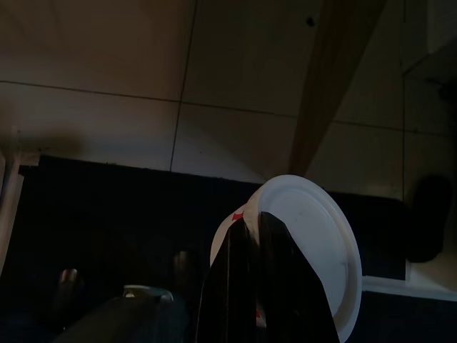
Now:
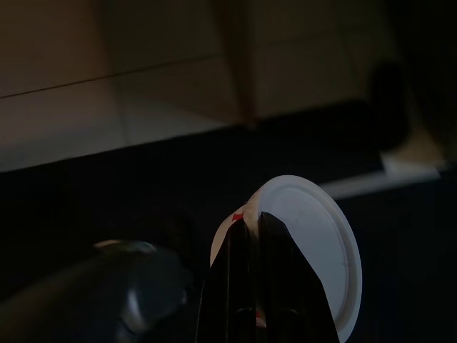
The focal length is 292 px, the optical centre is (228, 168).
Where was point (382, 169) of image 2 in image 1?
[402, 279]
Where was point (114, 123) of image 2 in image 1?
[165, 147]
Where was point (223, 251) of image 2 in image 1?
on the gripper
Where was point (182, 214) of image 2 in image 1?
[197, 254]
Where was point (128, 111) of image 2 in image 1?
[181, 139]
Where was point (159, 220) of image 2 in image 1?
[175, 252]
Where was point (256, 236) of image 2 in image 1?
on the gripper
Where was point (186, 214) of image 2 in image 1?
[202, 255]
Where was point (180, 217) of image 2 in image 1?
[195, 256]
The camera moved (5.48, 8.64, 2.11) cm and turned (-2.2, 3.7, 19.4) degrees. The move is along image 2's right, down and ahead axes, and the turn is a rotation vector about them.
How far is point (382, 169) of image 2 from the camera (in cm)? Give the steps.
Same point in image 1: (402, 279)
Lens distortion: small
Without the rotation = (402, 279) rotated by (2.2, -3.7, -19.4) degrees = (400, 205)
Disparity in y = 205 - 169 = 36 px
Pixels from centre = 205 - 168 = 37 px
Depth = (focal length * move down - pixels from centre * move ahead) / disparity = (292 * 8.64 - 37 * 2.11) / 36 = (2522.88 - 78.07) / 36 = 2444.81 / 36 = 67.9 cm
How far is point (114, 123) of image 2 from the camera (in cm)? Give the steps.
Same point in image 1: (165, 147)
Lens distortion: small
Without the rotation = (165, 147) rotated by (2.2, -3.7, -19.4) degrees = (140, 161)
Disparity in y = 161 - 123 = 38 px
Pixels from centre = 161 - 168 = -7 px
Depth = (focal length * move down - pixels from centre * move ahead) / disparity = (292 * 8.64 - (-7) * 2.11) / 38 = (2522.88 - (-14.77)) / 38 = 2537.65 / 38 = 66.8 cm
